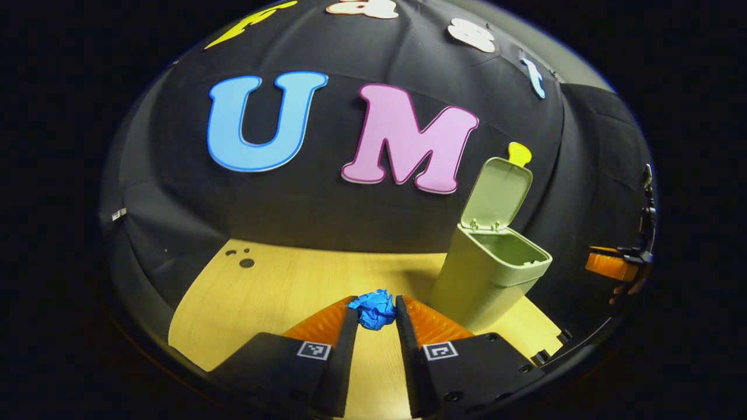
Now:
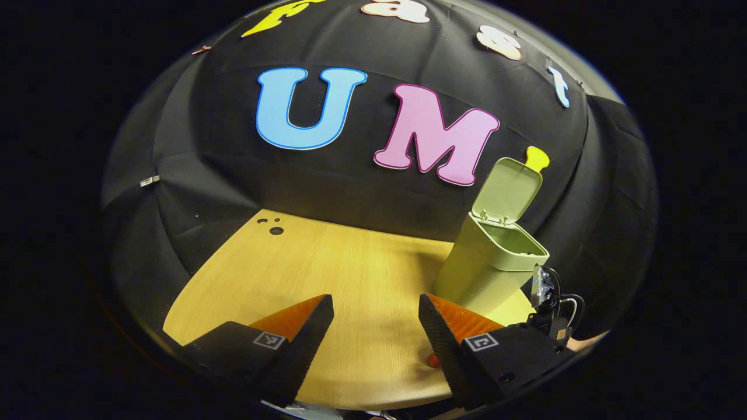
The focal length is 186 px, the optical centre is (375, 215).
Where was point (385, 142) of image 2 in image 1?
[353, 153]
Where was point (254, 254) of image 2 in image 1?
[227, 292]
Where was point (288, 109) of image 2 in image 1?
[240, 125]
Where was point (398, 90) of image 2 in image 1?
[364, 91]
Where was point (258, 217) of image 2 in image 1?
[227, 249]
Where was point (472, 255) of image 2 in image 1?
[469, 272]
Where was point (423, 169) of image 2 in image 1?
[400, 180]
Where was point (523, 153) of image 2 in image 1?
[504, 150]
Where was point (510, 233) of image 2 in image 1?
[503, 239]
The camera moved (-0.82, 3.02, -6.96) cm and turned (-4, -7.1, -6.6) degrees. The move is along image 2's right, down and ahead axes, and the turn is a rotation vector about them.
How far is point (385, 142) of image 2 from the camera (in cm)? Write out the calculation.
In image 1: (353, 153)
Lens distortion: too large to triangulate
Estimated depth ≈ 50.3 cm
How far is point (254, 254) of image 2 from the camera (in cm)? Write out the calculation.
In image 1: (227, 292)
Lens distortion: too large to triangulate
Estimated depth ≈ 48.7 cm
